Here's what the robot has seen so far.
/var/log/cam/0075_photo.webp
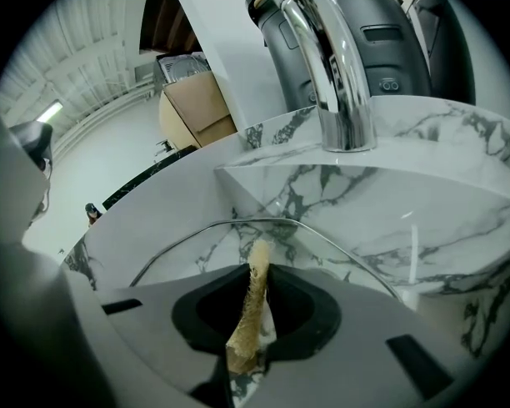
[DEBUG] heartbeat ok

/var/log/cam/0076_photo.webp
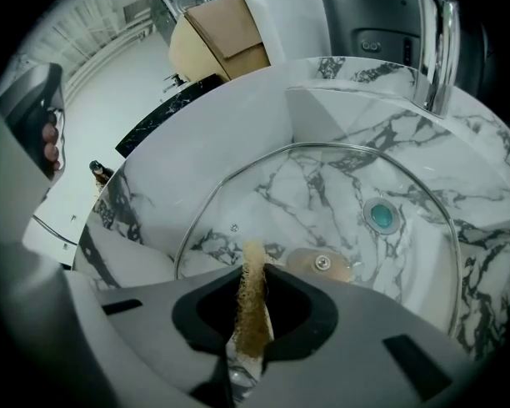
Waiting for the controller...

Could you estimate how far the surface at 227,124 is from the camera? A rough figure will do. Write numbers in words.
Fourteen centimetres.

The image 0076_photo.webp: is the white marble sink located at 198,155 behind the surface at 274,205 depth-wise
Nope.

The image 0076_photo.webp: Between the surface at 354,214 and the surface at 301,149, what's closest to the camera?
The surface at 354,214.

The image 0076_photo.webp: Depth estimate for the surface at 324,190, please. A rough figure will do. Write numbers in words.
Nineteen centimetres.

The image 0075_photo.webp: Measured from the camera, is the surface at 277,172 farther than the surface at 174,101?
Nope.

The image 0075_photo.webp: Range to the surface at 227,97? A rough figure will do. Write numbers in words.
Forty-seven centimetres.

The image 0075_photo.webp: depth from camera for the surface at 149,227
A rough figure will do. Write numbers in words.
Sixteen centimetres.

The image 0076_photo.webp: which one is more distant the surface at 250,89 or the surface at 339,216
The surface at 339,216.

